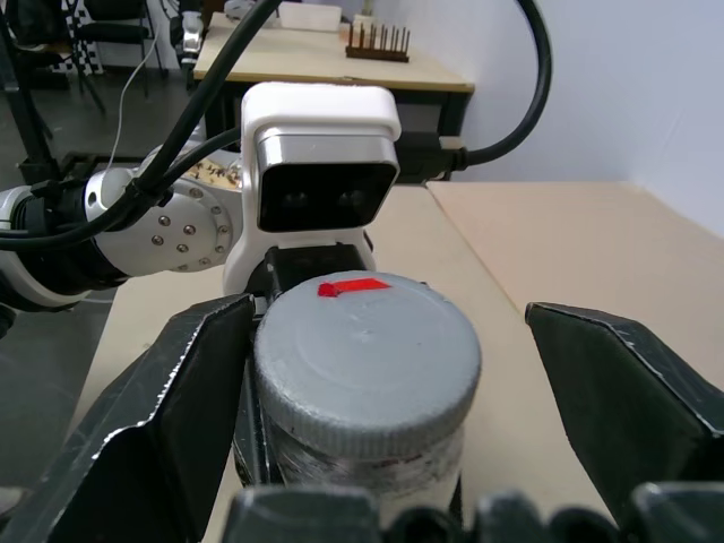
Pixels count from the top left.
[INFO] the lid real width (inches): 1.7
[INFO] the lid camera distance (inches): 3.2
